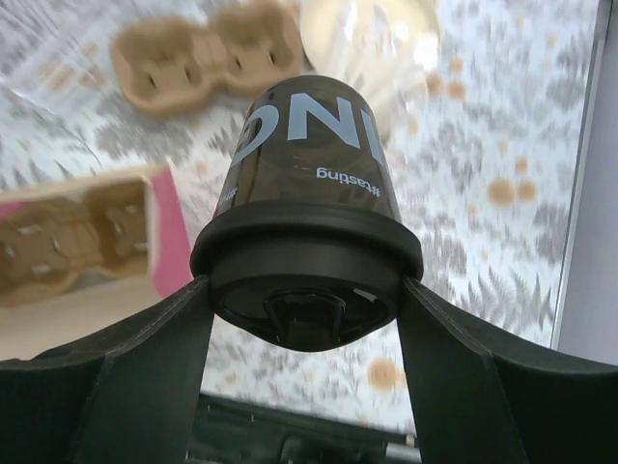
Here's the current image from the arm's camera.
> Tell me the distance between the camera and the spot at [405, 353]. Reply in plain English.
14 cm from the camera.
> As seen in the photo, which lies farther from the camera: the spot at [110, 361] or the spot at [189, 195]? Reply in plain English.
That's the spot at [189, 195].
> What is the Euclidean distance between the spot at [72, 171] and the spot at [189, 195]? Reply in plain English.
The distance is about 15 cm.
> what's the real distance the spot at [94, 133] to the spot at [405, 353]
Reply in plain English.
Roughly 49 cm.
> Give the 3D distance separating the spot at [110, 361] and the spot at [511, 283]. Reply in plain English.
~56 cm
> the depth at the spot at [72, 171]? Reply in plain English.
It's 47 cm away.
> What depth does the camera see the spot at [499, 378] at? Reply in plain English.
It's roughly 7 cm from the lens.
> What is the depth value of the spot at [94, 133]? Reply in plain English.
About 47 cm from the camera.
